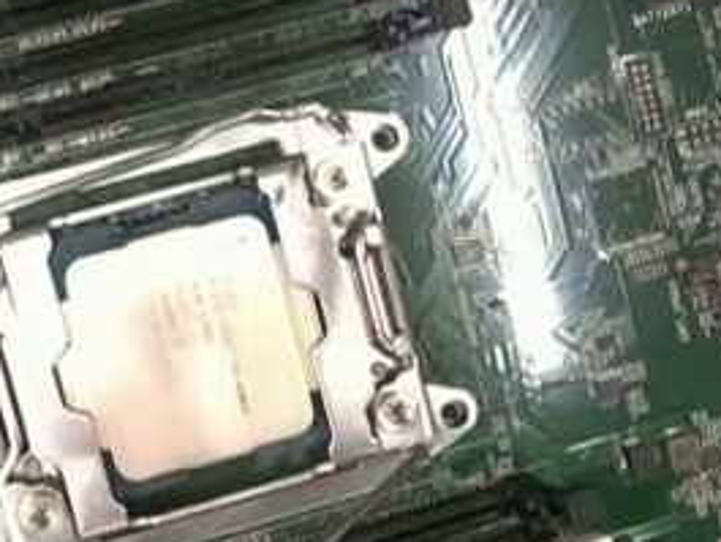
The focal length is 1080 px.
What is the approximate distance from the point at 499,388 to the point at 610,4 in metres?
0.08

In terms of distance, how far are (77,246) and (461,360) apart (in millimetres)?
80

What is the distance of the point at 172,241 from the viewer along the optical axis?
19.7 cm

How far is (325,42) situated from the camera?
20.5 cm

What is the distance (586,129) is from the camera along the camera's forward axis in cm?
22.3

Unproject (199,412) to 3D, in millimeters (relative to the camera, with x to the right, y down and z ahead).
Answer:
(-30, 26, 201)

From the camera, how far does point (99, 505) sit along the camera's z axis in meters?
0.20

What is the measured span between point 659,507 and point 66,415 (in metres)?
0.12

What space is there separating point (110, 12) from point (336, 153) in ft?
0.17

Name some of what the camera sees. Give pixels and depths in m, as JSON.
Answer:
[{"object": "cpu", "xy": [186, 344], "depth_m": 0.199}, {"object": "motherboard", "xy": [646, 211], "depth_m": 0.228}]

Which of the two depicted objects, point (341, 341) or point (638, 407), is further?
point (638, 407)

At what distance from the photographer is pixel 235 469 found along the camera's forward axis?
0.677 ft

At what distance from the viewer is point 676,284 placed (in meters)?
0.23

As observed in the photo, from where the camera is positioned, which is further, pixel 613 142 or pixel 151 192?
pixel 613 142

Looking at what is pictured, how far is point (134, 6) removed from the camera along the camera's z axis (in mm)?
199

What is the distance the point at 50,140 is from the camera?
0.648 feet

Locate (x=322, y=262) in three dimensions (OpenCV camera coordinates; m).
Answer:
(-0.008, -0.002, 0.205)

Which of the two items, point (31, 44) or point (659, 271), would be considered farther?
point (659, 271)
